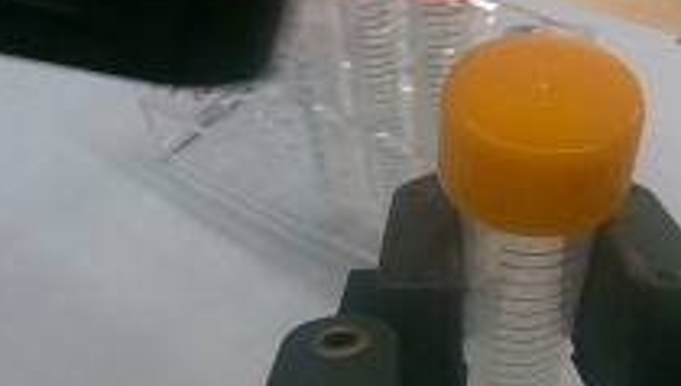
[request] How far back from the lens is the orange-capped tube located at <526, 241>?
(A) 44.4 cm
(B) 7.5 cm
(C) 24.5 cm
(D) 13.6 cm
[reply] B
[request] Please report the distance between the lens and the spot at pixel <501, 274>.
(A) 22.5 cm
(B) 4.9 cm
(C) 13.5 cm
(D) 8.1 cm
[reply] D
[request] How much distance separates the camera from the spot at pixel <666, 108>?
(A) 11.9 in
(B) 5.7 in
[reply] A
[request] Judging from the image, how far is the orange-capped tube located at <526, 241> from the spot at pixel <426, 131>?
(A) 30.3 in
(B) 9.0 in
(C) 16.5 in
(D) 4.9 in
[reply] D
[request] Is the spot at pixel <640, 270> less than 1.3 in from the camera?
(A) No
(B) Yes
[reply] A
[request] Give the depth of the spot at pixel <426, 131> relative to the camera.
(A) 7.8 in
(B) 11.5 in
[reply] A
